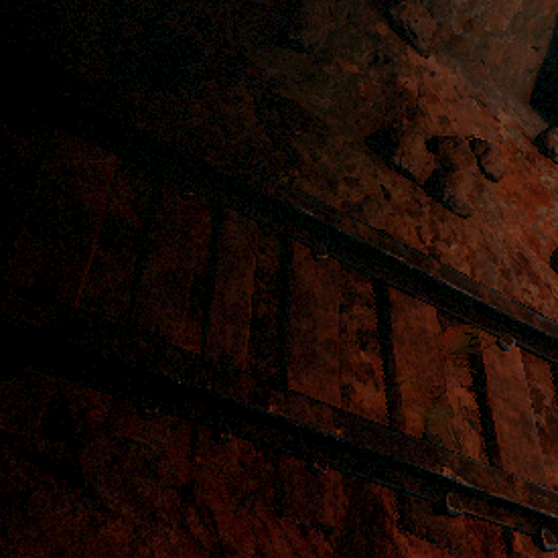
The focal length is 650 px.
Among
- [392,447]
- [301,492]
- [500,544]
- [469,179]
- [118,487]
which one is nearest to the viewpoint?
[118,487]

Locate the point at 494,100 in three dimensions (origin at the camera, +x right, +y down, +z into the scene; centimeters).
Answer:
(105, -87, 332)

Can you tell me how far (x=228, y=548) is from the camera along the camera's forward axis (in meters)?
1.40

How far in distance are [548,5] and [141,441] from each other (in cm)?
318

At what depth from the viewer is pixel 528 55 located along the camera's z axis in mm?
3625

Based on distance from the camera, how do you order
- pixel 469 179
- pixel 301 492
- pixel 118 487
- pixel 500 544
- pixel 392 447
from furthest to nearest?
pixel 469 179 → pixel 500 544 → pixel 392 447 → pixel 301 492 → pixel 118 487

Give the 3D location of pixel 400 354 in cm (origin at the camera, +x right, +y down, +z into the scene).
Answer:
(37, 24, 205)

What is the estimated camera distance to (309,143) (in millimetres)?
2396

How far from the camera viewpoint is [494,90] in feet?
11.3

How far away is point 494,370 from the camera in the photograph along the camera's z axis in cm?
228

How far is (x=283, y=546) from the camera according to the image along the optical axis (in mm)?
1472

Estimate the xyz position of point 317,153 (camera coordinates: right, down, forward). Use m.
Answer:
(0.13, -0.45, 2.38)

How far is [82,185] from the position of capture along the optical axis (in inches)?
66.3

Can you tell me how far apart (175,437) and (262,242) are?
792 millimetres

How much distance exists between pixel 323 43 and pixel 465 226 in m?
0.97

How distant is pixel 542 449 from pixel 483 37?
7.04 feet

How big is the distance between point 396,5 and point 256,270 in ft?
5.56

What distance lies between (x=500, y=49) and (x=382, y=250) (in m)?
1.92

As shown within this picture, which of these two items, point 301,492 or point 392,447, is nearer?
point 301,492

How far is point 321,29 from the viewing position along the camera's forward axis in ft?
8.95

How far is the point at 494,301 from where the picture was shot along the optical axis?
2348mm

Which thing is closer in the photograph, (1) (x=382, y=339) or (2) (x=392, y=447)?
(2) (x=392, y=447)
